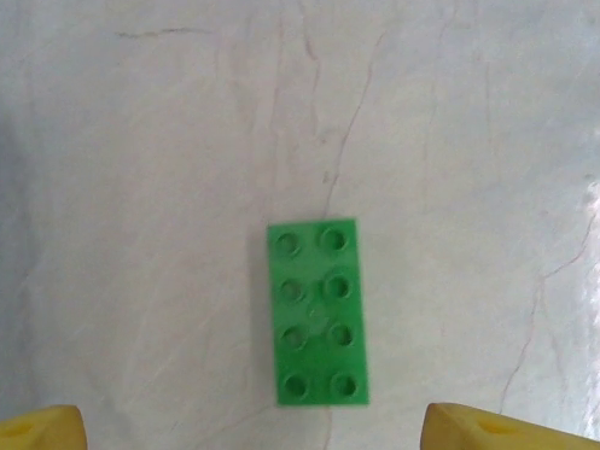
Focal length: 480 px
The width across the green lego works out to 31 mm.
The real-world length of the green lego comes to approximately 63 mm.
